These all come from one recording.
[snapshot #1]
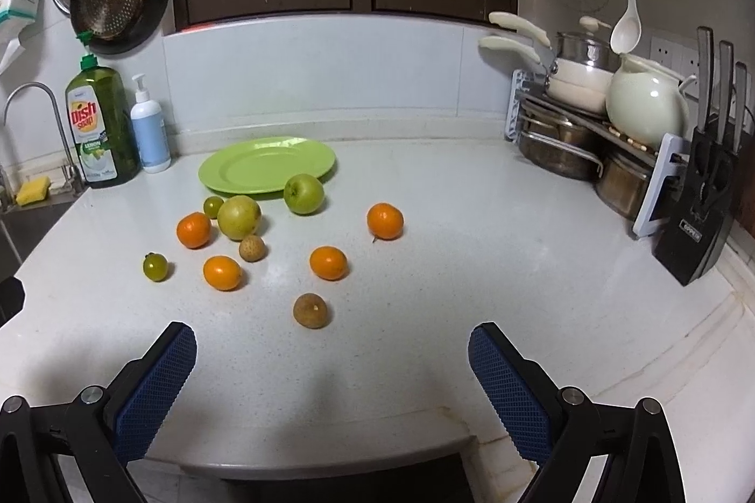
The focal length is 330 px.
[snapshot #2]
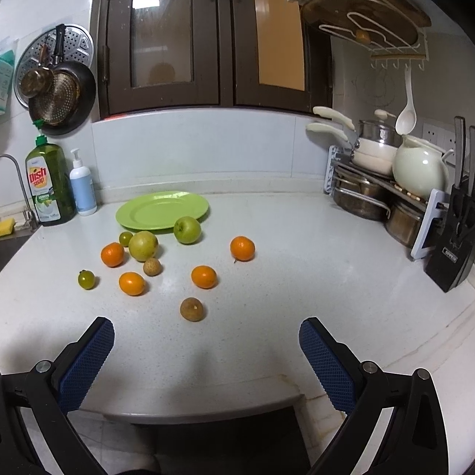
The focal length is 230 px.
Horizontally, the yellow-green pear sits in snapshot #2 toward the left.
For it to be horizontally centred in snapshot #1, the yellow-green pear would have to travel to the right.
